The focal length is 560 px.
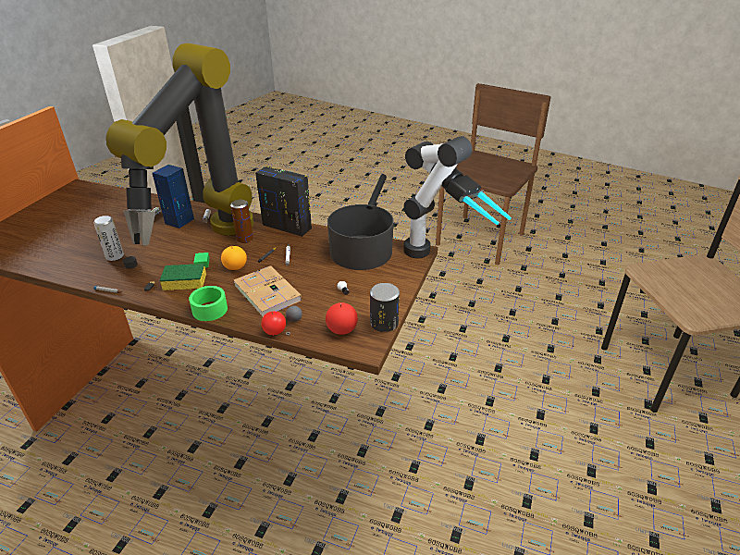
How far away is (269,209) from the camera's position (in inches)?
71.91

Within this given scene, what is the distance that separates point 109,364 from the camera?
2.547 meters

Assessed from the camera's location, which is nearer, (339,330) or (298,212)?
(339,330)

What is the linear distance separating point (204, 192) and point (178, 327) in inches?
45.84

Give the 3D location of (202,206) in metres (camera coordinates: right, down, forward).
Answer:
(-0.598, -0.252, 1.990)

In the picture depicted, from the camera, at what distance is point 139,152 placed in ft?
4.857

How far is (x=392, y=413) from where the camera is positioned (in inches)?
90.79

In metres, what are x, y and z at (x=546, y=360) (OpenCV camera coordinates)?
(0.806, 0.379, 2.553)

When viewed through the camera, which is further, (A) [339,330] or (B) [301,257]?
(B) [301,257]

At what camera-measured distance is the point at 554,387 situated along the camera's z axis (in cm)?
242.0

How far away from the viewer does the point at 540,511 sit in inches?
76.76

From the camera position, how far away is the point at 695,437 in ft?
7.214

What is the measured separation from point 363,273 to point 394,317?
27.2cm

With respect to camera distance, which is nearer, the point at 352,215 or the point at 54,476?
the point at 352,215

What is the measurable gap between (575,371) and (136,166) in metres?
1.975

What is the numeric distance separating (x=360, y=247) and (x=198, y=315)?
1.595 feet

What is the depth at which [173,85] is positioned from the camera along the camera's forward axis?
1.515 metres
